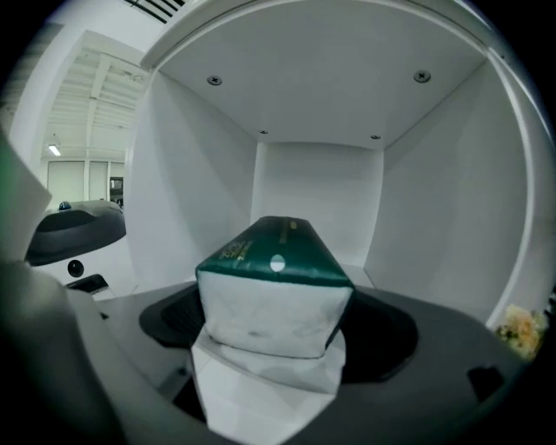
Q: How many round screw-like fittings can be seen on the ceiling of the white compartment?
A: Four fittings
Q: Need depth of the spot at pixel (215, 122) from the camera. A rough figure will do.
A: 14 centimeters
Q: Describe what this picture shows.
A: A fisheye view shows a green and white package in front of an empty white compartment, with a dark grey surface below and part of a bright white room visible on the left.
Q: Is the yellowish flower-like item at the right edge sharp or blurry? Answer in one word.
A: Blurry
